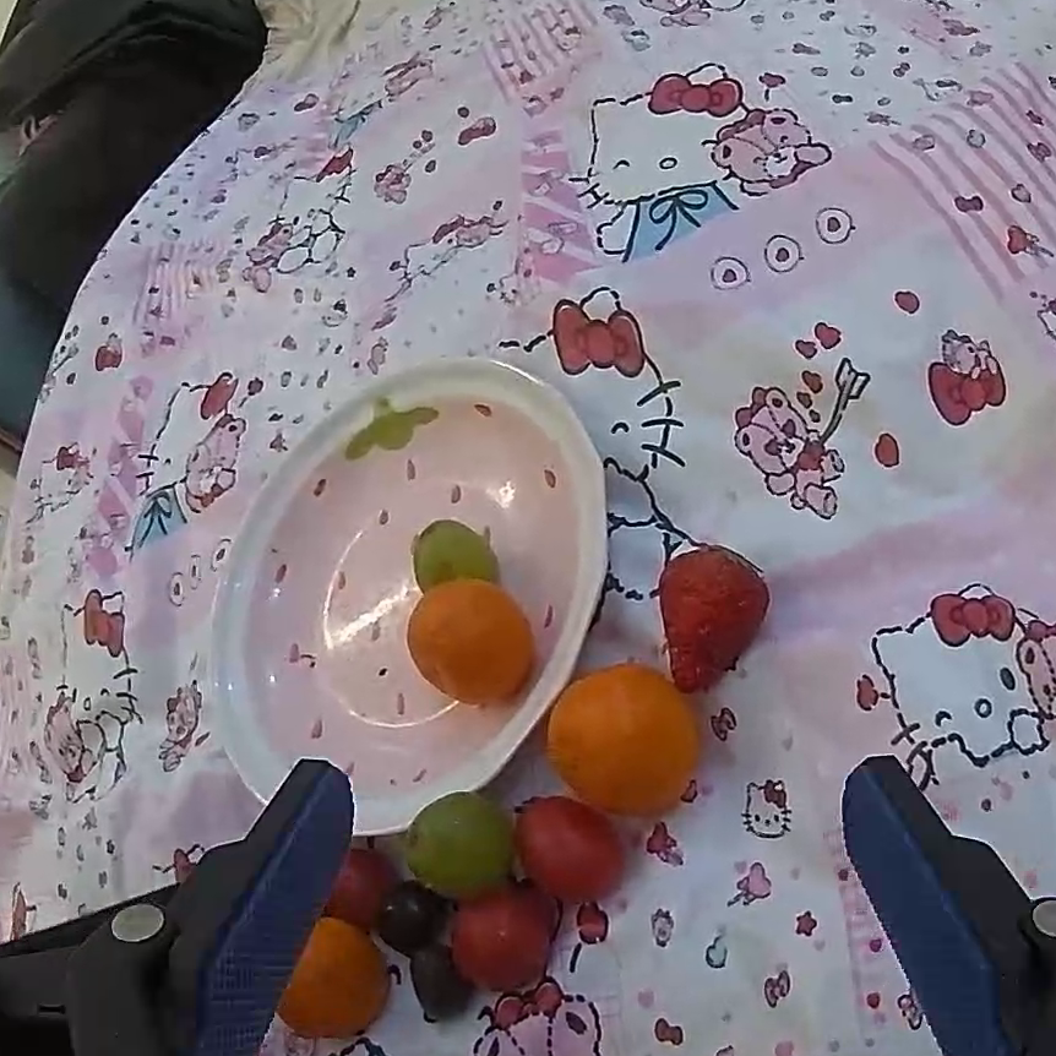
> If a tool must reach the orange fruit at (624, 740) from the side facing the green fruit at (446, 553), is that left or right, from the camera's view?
left
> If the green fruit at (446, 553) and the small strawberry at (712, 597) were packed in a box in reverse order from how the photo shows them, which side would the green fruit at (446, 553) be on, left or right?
right
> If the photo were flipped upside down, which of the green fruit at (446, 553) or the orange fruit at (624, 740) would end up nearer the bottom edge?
the green fruit
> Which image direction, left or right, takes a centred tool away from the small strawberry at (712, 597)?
left
